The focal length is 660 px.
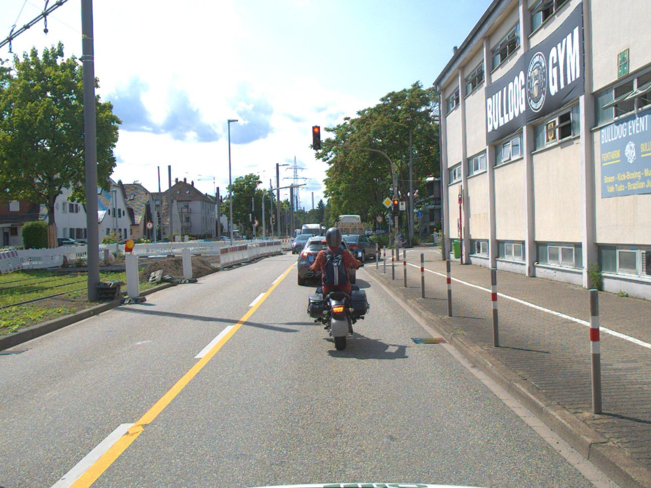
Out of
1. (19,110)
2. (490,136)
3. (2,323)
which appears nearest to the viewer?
(2,323)

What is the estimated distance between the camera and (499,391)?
6651mm

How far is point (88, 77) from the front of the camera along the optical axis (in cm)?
1658

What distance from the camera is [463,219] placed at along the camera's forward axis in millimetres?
28351

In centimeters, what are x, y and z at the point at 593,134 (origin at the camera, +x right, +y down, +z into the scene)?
(605, -235, 1468)

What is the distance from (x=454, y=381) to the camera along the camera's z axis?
7111mm

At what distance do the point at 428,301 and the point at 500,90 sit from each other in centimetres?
1051

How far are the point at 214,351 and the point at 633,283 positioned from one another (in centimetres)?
871

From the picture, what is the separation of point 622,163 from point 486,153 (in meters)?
11.4

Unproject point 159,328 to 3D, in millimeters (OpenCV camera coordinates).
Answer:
(-2977, 1446, 11872)

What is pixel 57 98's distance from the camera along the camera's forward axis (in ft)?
118

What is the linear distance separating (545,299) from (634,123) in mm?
3705

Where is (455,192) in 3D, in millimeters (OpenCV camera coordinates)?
(5992, -2247, 30262)

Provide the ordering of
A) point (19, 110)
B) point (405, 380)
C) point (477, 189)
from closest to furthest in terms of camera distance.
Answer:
1. point (405, 380)
2. point (477, 189)
3. point (19, 110)

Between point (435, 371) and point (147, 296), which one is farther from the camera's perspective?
point (147, 296)

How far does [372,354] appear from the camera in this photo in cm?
873

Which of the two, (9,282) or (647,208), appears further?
(647,208)

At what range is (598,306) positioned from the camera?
1156 centimetres

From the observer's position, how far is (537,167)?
18.6 m

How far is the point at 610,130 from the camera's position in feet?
45.3

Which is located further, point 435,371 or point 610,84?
point 610,84

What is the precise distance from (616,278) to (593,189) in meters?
2.10

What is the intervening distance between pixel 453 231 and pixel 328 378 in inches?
960
